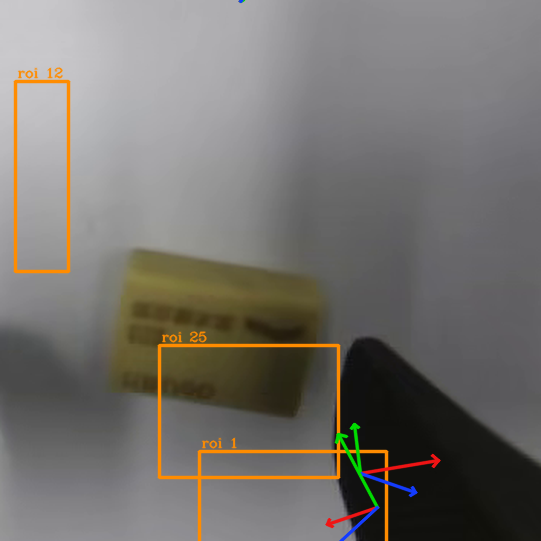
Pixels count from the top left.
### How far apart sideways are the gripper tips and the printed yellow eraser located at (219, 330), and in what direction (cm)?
It comes to 0.8 cm to the right.

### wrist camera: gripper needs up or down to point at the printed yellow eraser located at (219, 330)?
Up, in the image.

